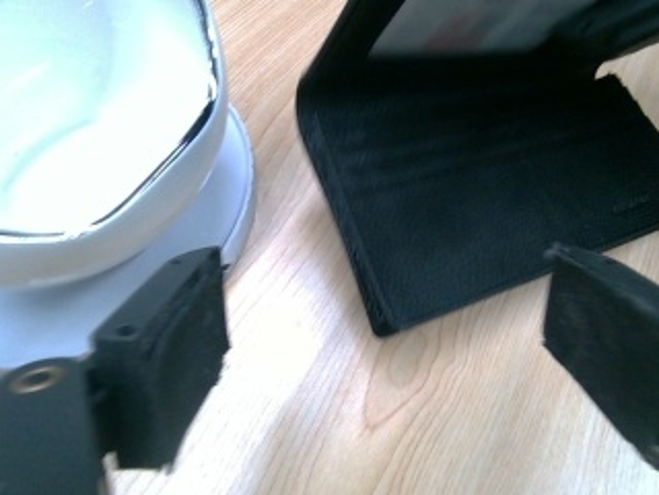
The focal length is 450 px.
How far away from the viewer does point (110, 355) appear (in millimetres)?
66

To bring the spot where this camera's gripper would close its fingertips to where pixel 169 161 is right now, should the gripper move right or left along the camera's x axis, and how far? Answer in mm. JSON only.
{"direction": "left", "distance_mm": 60}

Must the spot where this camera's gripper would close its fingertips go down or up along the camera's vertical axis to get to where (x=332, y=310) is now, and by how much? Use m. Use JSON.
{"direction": "down", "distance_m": 0.019}

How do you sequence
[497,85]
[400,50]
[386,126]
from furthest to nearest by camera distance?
[497,85]
[386,126]
[400,50]

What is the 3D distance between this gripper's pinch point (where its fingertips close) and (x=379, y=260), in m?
0.061

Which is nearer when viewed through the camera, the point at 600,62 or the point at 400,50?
the point at 400,50

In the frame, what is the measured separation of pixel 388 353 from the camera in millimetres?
184

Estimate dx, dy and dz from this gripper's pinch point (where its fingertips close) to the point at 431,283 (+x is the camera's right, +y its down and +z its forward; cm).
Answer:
(2.9, 0.7, 6.3)

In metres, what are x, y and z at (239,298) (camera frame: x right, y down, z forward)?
(-0.038, 0.022, 0.192)

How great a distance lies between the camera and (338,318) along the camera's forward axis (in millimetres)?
190

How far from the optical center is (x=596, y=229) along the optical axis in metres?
0.201

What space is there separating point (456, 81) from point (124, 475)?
0.676 feet

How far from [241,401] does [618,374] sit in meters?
0.133

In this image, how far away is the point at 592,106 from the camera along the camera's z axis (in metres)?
0.227

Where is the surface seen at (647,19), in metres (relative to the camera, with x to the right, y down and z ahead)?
(0.119, -0.085, 0.164)

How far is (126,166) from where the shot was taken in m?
0.202

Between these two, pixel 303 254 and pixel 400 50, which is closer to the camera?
pixel 400 50

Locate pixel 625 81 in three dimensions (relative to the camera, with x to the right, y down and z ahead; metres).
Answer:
(0.183, -0.102, 0.270)

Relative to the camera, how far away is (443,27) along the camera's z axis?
0.155 m

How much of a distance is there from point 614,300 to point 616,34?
15.3 centimetres

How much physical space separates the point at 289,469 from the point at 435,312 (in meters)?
0.079

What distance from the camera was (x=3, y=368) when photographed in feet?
0.534

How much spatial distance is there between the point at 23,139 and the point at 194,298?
0.553 ft

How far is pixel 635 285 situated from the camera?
7.7cm

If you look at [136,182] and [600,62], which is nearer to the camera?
[136,182]

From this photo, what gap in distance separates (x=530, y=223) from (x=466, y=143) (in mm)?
46

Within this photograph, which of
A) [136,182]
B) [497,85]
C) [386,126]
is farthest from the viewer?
[497,85]
